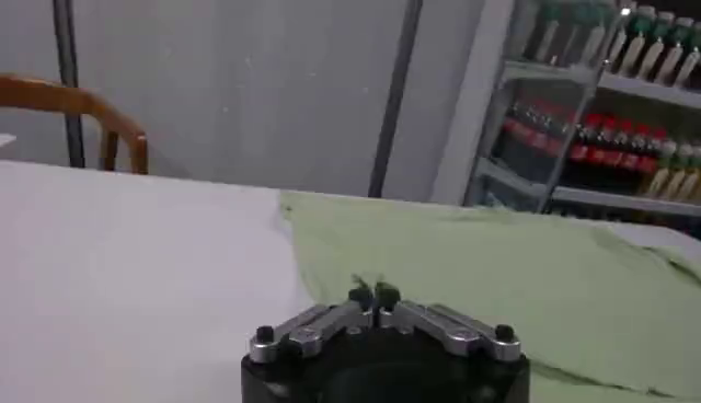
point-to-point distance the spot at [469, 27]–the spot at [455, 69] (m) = 0.17
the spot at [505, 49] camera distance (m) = 1.33
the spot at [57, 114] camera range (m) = 1.35
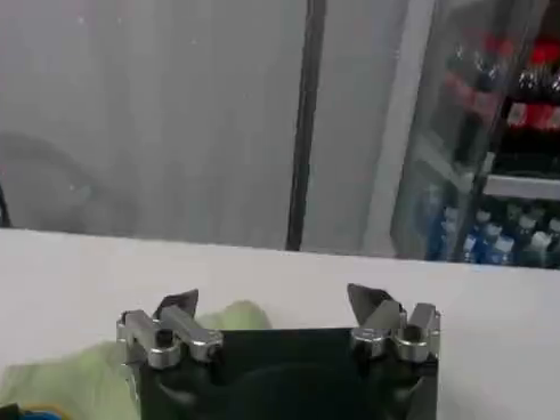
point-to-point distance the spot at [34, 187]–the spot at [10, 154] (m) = 0.15
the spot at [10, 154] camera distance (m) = 1.46
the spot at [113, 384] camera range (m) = 0.22
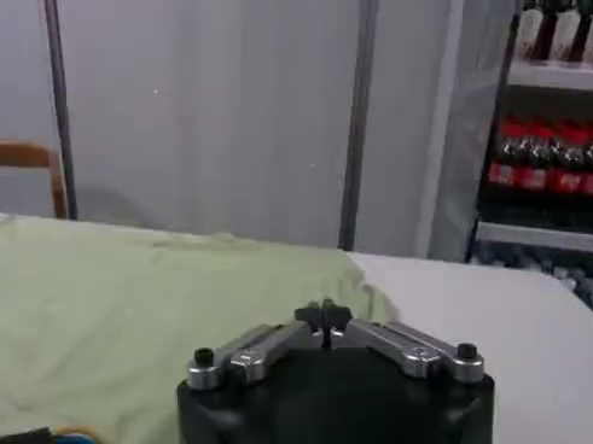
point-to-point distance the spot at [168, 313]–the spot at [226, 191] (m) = 1.34
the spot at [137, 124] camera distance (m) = 1.69
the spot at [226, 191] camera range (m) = 1.71
